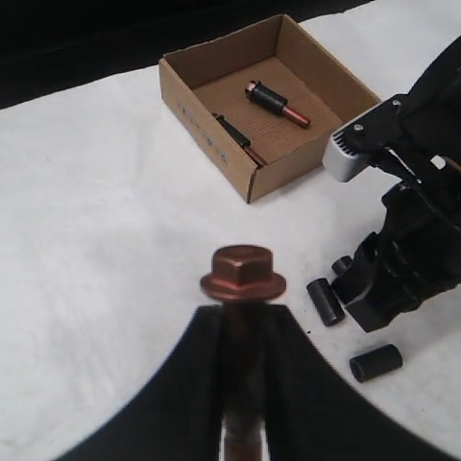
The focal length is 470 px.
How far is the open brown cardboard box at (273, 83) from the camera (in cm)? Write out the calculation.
Actual size ≈ 15.1 cm
Edge pixels: (199, 147), (320, 45)
Apparent size = sqrt((320 - 199)^2 + (147 - 45)^2) = 158 px
Distance = focal length * actual size / apparent size = 470 * 15.1 / 158 = 44.9 cm
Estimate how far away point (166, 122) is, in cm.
45.1
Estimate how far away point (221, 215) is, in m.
0.40
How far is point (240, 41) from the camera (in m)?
0.46
